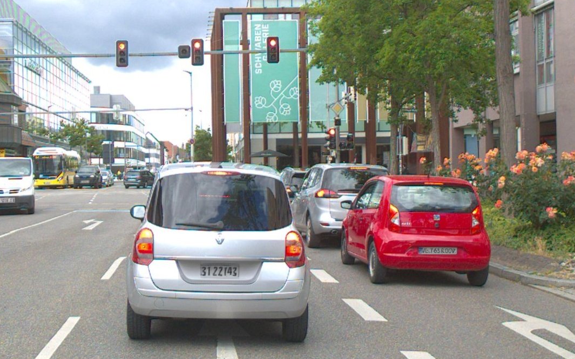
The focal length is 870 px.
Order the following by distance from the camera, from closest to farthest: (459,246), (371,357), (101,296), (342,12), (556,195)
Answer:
(371,357), (101,296), (459,246), (556,195), (342,12)

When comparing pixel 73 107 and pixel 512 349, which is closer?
pixel 512 349

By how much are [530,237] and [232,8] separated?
169 ft

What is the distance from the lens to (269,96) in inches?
2591

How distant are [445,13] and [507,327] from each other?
653 inches

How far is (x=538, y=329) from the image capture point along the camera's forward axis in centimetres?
897

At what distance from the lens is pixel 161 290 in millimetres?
7392

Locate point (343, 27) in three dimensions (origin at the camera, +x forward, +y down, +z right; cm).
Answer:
(2543, -419, 160)

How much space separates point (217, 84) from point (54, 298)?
55.9 m

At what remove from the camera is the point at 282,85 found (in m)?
65.9

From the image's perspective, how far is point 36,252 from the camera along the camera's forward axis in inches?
601

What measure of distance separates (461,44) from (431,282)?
10.9m

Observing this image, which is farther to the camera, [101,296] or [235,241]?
[101,296]

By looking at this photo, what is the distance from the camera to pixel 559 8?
103 feet

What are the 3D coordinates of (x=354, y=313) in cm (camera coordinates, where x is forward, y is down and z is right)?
(943, 137, 71)

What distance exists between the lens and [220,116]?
214 ft

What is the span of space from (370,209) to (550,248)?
3991 millimetres

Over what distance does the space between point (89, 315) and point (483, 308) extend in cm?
447

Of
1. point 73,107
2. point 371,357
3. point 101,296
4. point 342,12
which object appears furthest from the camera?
point 73,107

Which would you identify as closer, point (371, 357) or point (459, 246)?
point (371, 357)

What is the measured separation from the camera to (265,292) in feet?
24.5

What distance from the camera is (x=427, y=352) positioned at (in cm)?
759

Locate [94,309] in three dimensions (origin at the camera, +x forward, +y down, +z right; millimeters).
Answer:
(9239, 1331, -2073)
